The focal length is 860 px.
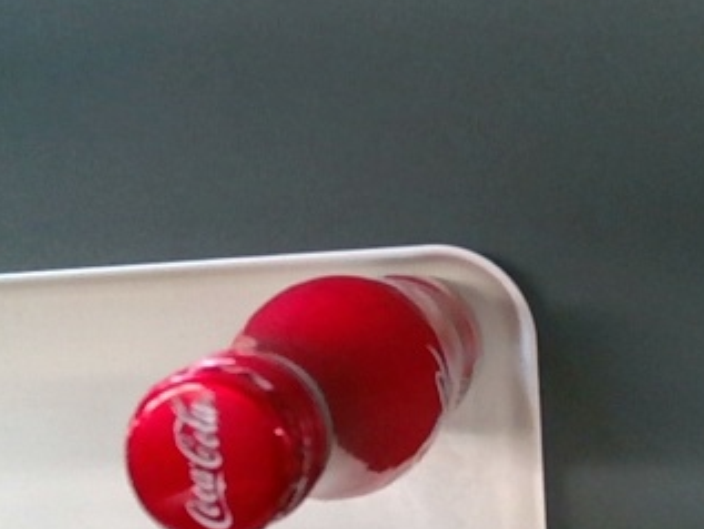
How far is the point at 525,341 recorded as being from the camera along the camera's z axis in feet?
0.966

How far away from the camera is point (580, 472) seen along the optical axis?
29.1 centimetres

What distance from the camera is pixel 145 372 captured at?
1.058 ft

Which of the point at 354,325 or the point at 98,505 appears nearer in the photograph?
the point at 354,325

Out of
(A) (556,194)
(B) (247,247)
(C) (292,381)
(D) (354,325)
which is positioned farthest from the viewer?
(B) (247,247)

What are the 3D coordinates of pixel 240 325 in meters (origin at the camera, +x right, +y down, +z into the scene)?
(-0.040, 0.023, 0.316)

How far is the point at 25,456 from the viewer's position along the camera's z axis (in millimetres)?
331

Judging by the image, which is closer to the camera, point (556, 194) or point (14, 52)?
point (556, 194)

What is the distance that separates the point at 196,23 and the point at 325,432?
0.696ft

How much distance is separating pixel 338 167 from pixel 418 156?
0.029 metres

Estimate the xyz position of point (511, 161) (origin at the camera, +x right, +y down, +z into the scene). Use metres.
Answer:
(0.056, -0.036, 0.299)

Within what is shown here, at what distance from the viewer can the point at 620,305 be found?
0.290 m

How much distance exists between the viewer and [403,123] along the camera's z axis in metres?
0.307

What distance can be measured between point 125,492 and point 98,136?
133mm

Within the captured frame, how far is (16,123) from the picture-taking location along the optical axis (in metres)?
0.336

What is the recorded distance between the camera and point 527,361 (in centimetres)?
29.5

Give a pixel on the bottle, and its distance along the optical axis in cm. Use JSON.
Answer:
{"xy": [305, 412], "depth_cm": 14.8}

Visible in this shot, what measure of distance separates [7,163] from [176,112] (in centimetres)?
6.9
